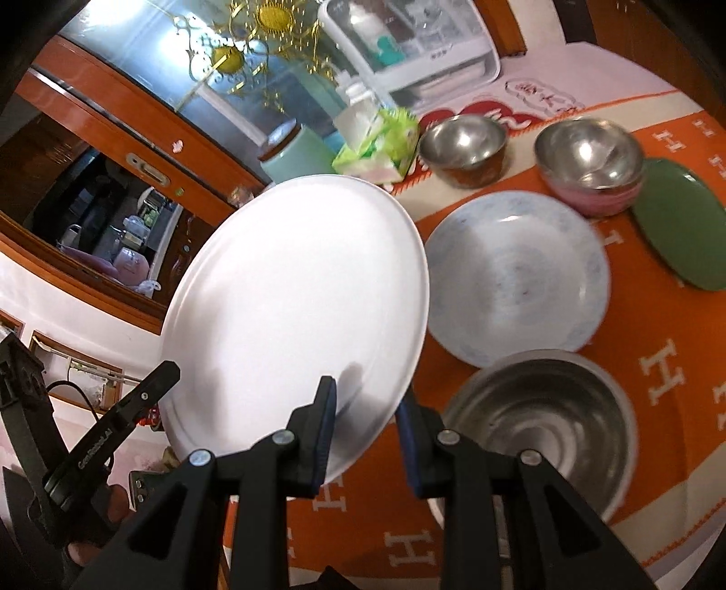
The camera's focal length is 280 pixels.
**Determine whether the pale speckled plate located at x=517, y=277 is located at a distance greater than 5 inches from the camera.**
yep

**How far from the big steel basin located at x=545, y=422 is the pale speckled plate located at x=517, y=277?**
I get 5.2 inches.

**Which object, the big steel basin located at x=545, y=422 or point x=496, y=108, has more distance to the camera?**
Point x=496, y=108 lies farther out.

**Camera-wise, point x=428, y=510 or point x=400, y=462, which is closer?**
It looks like point x=428, y=510 is nearer.

